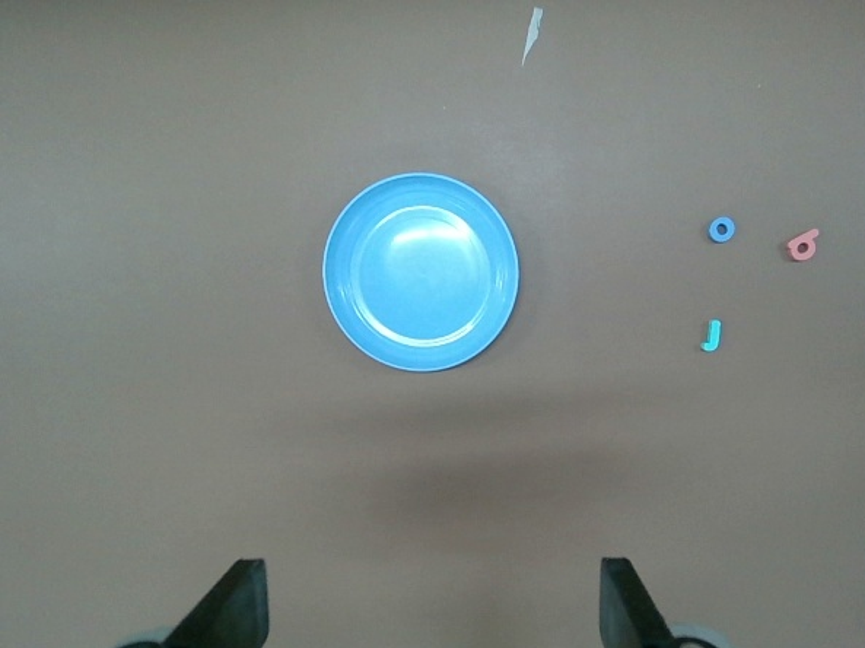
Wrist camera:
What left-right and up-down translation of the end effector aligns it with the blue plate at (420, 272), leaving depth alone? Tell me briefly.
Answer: It needs 4.2 centimetres left and 11.2 centimetres up.
